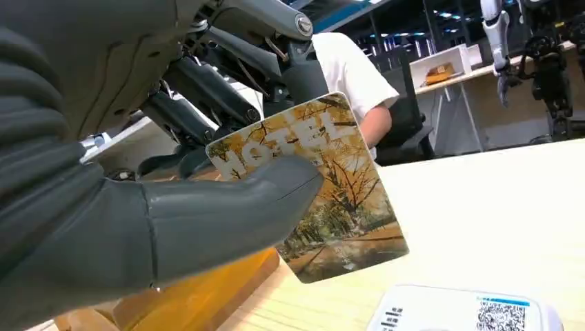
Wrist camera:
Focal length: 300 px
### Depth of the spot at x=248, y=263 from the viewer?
around 30.3 cm

